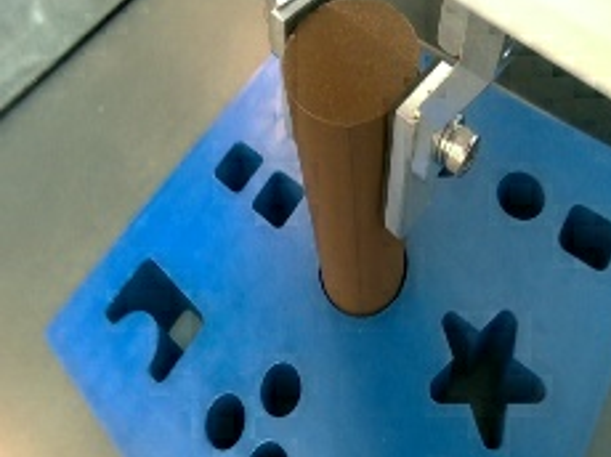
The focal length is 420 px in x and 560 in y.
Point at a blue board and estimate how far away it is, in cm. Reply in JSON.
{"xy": [553, 229], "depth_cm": 19.5}
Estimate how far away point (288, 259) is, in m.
0.21
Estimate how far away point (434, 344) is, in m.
0.18
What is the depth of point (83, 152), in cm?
34.1
